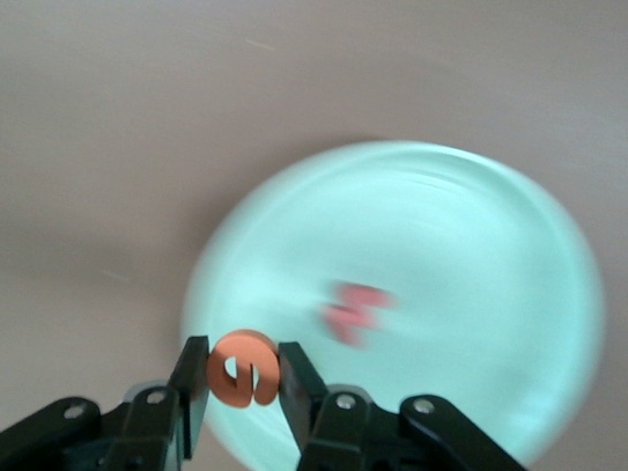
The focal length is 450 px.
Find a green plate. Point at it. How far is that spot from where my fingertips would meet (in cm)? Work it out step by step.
Where the fingertips would meet: at (249, 365), depth ≈ 16.4 cm
Green plate: at (480, 263), depth ≈ 23.1 cm
Ahead = object depth - fingertip depth = 23.1 - 16.4 = 6.7 cm
Right of the fingertips ≈ 11.5 cm
Down from the fingertips ≈ -2.8 cm
Distance = √(ahead² + right² + down²) = √(6.7² + 11.5² + (-2.8)²) = 13.6 cm
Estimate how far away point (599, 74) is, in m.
0.222
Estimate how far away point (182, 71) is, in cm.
21.7
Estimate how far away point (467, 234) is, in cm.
22.7
